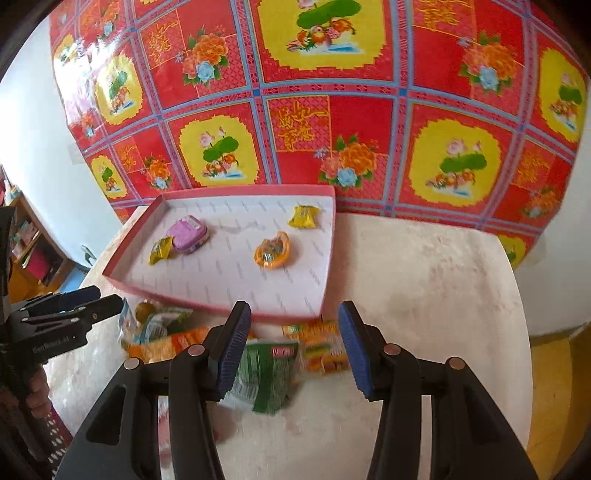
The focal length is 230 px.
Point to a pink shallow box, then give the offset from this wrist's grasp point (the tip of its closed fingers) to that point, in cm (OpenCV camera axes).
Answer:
(121, 254), offset (-24.3, -2.6, 11.7)

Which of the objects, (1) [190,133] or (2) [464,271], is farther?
(1) [190,133]

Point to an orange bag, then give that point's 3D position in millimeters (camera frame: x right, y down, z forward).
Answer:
(321, 347), at (18, 72, 153)

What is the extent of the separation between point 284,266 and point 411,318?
134 millimetres

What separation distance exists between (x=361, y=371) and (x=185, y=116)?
12.01 inches

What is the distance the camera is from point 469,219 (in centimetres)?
23.7

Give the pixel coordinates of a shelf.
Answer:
[26, 240]

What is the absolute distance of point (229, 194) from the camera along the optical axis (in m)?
0.302

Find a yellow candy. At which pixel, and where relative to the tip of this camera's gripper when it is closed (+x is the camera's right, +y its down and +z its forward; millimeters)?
[160,250], offset (-167, -33, 113)

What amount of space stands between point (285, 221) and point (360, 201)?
96mm

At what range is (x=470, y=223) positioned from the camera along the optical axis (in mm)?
241

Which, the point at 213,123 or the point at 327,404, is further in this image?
the point at 213,123

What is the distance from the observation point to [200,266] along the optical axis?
0.243 m

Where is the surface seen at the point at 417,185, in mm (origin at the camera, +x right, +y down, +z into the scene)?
(141, -72, 230)

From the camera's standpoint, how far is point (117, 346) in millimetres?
178

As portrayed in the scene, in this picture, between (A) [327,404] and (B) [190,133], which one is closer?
(A) [327,404]

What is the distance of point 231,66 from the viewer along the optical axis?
0.562ft

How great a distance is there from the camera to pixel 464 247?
215 millimetres

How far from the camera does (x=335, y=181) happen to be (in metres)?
0.258

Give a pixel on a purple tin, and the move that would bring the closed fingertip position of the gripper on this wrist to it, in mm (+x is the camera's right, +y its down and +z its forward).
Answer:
(188, 232), offset (-135, -55, 129)

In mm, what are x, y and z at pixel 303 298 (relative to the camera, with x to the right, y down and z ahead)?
(6, 47, 203)

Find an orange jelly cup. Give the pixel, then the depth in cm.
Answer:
(272, 251), 22.4 cm

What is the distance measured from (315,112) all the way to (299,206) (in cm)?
11.1
